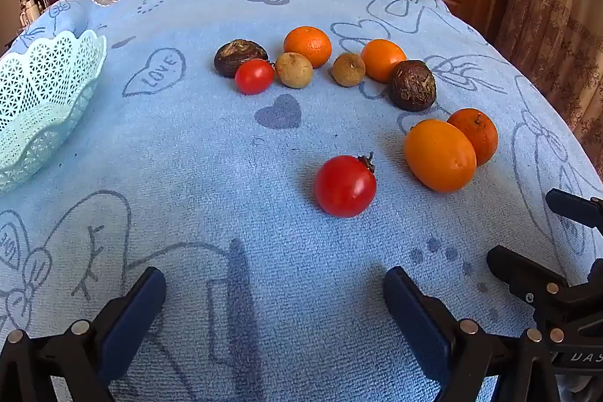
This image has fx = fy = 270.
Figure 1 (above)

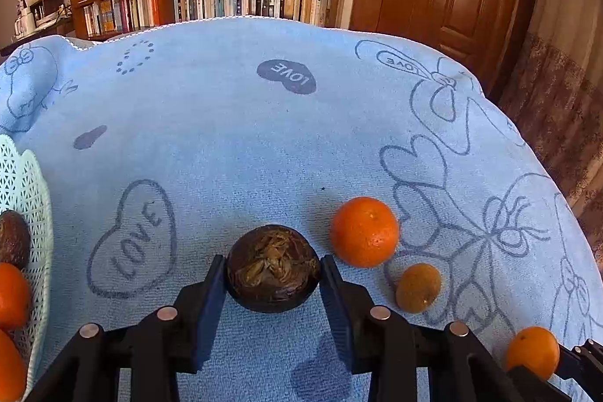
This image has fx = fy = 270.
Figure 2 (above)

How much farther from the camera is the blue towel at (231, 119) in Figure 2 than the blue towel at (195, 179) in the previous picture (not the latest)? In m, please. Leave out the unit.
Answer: 0.078
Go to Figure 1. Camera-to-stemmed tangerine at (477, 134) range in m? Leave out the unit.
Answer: 0.125
